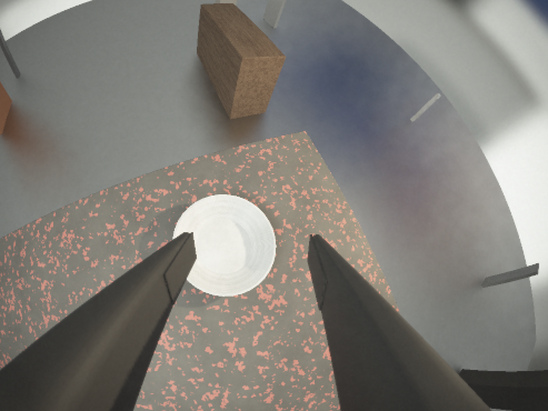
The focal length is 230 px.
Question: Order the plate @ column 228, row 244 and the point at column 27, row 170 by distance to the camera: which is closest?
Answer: plate @ column 228, row 244

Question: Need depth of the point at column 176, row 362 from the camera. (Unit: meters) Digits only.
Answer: 0.252

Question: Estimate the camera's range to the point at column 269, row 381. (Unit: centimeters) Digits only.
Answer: 27.6

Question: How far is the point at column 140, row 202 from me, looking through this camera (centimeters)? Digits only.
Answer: 32.4

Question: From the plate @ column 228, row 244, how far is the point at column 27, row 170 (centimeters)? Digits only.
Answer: 164.8

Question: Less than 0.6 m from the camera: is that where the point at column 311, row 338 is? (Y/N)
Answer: Y

